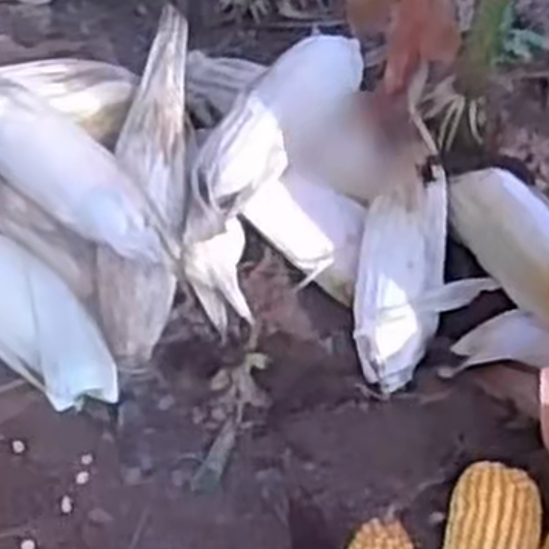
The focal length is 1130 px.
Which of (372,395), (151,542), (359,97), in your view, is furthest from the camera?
(359,97)

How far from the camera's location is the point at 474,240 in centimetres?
95.3

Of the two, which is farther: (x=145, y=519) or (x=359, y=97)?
(x=359, y=97)

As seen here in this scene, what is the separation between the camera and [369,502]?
35.34 inches

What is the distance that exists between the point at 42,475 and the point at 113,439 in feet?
0.207

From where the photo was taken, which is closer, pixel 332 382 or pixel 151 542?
pixel 151 542

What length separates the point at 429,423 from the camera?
93.6 cm

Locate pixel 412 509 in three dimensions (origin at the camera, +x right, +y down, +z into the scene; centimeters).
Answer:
(10.3, 17.6, 88.4)

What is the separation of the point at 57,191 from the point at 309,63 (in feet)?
0.851

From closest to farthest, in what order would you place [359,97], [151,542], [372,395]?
[151,542] < [372,395] < [359,97]

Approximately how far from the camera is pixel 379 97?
1.038m

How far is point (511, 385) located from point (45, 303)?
0.382 m

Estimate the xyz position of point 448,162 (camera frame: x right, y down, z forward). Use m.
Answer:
(0.148, -0.097, 0.987)

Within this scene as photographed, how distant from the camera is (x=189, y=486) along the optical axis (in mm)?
881

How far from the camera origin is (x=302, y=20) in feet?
4.154

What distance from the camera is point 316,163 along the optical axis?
100.7 cm

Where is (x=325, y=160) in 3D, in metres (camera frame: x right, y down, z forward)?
(0.044, -0.101, 1.010)

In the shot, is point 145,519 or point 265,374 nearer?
point 145,519

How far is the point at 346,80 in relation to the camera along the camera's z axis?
3.406ft

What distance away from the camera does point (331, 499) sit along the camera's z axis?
900 mm

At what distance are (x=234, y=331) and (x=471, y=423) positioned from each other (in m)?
0.207

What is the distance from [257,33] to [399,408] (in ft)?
1.603

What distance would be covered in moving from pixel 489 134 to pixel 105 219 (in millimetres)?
345
